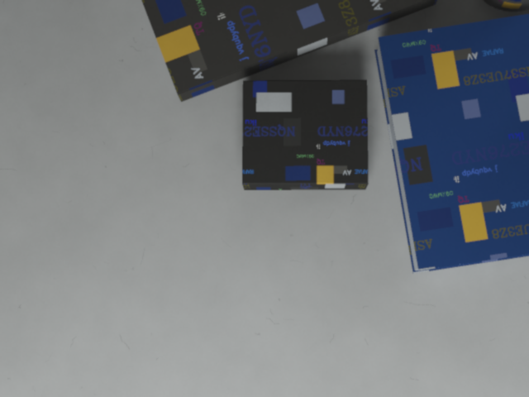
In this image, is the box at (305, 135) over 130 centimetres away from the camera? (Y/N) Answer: N
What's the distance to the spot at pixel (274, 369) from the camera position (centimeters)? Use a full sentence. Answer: Relative to the camera, the spot at pixel (274, 369) sits at a depth of 68.7 centimetres.
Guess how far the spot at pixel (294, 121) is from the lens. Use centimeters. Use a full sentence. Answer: As far as I can tell, the spot at pixel (294, 121) is 68.3 centimetres from the camera.
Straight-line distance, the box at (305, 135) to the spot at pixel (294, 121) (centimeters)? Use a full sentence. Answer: The estimated distance from the spot at pixel (294, 121) to the box at (305, 135) is 1.3 centimetres.
